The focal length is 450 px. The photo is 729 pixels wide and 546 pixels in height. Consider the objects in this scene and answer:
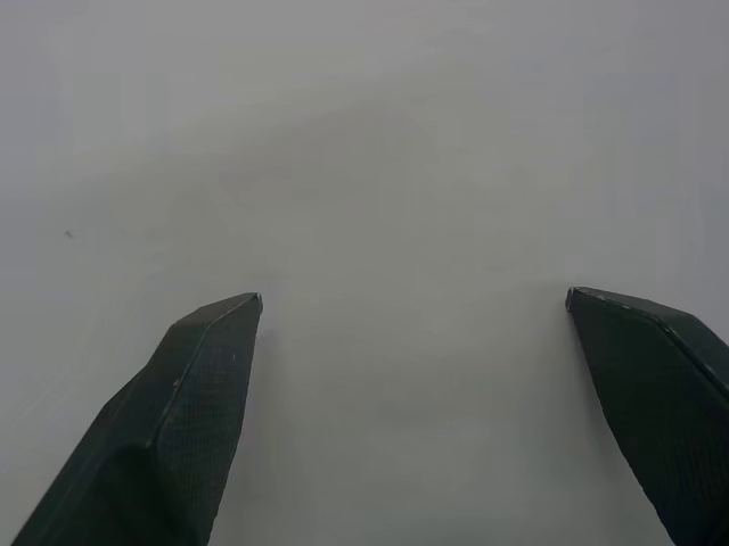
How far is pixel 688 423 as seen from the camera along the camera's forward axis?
0.212ft

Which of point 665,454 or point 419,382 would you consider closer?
point 665,454

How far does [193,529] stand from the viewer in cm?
6.4

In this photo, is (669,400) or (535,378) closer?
(669,400)

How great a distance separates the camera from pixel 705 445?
0.062m

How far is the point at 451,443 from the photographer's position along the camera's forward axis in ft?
0.312

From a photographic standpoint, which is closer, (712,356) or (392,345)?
(712,356)

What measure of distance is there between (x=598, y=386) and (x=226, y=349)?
0.229ft

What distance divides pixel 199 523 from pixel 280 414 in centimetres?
3.6

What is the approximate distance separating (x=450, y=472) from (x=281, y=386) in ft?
0.135

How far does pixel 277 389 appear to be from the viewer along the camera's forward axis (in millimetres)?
103

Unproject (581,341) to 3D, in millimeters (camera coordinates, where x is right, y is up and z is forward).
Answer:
(44, -14, 91)

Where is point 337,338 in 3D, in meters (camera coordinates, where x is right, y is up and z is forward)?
(-0.006, -0.015, 0.105)

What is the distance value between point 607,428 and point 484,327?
3.2 cm

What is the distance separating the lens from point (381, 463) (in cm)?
9.5

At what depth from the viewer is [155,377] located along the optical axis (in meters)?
0.064

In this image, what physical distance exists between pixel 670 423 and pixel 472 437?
38 mm

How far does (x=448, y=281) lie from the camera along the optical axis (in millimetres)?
106

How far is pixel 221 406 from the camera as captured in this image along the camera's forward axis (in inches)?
2.97

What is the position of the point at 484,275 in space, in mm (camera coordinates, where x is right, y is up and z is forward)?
(28, 0, 105)

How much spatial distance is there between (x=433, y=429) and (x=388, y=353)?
0.062 ft
